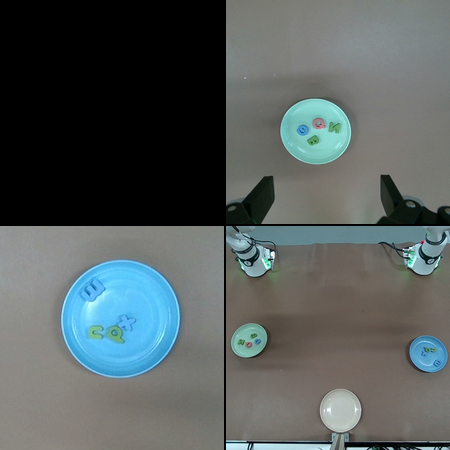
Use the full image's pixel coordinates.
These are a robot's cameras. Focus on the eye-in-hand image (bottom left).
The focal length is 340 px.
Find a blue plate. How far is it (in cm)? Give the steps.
Position in the image: (152, 303)
Endpoints: (61, 319), (179, 319)
Apparent size = 179 − 61 = 118 px
Physical size ≈ 20.0 cm
Distance = focal length × physical size ÷ apparent size = 340 × 20.0 ÷ 118 = 57.6 cm
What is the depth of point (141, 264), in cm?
55.7
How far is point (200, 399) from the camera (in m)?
0.616
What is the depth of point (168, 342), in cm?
58.2
